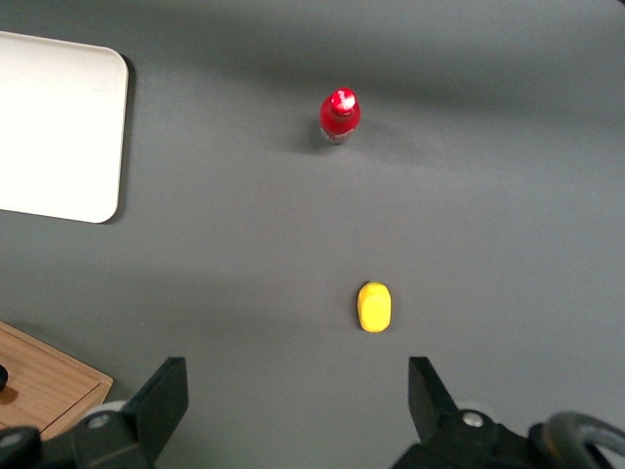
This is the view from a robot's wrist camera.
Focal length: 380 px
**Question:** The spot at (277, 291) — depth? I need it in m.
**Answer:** 0.609 m

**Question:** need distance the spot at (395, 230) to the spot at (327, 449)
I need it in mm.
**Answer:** 395 mm

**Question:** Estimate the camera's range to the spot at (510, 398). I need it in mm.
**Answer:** 631 mm

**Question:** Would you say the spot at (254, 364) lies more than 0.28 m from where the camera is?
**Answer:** yes

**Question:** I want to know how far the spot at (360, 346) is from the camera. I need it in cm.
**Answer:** 62.0 cm

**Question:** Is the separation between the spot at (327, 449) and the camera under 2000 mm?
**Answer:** yes

